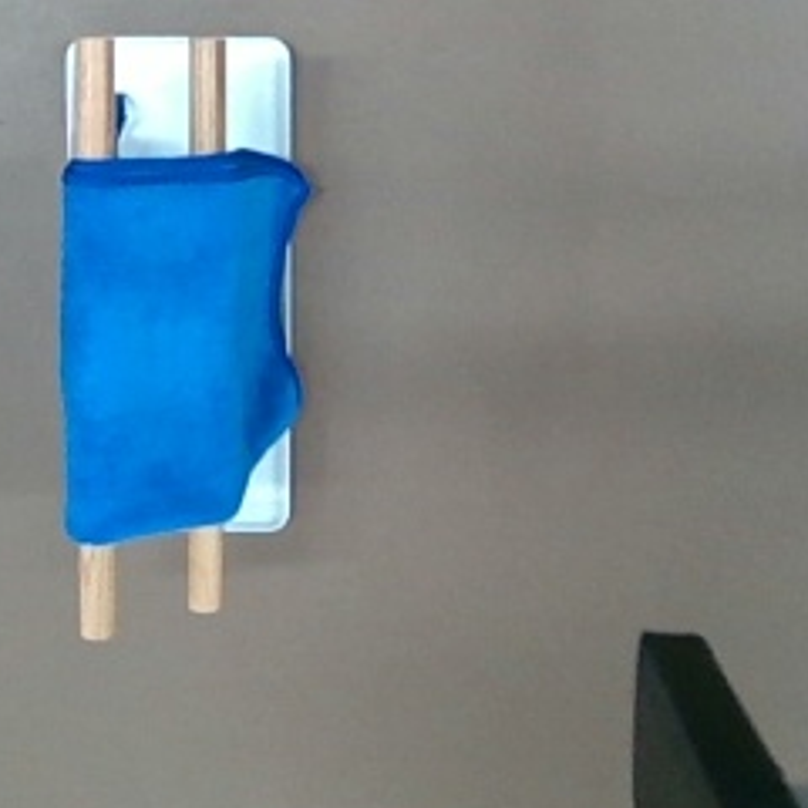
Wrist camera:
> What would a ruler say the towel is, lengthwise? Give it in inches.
5.9 inches
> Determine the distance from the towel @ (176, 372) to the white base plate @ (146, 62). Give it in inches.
5.8 inches
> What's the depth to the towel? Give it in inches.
20.5 inches
